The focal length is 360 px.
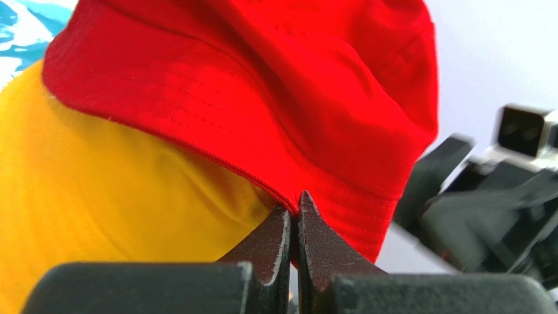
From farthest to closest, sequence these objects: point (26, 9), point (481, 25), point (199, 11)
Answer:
1. point (481, 25)
2. point (26, 9)
3. point (199, 11)

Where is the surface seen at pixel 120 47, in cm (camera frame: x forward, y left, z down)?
(14.1, 6.2, -4.3)

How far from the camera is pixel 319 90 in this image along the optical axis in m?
0.140

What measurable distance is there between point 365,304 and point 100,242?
0.146 meters

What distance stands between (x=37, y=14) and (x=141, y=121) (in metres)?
0.456

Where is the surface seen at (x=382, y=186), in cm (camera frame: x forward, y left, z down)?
(16.0, -4.7, 1.3)

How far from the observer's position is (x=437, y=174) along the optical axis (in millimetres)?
285

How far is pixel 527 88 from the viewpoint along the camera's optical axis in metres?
0.654

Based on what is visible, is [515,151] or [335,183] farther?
[515,151]

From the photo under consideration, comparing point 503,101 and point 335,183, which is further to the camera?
point 503,101

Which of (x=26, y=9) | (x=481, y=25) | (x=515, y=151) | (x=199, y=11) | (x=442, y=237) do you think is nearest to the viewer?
(x=199, y=11)

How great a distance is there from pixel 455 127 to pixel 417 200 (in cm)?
50.3

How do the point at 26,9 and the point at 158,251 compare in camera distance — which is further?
the point at 26,9

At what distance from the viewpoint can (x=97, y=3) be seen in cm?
14.7

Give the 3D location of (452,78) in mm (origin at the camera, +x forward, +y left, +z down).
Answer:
(702, -350, -159)

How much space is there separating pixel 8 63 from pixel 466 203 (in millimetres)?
509

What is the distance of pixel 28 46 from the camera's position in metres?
0.452

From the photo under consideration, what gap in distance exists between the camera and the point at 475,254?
225 mm

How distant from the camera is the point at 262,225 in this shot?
105 millimetres

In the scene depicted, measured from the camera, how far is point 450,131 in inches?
28.05

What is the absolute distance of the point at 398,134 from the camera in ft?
0.501

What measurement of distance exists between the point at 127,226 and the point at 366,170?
103 mm
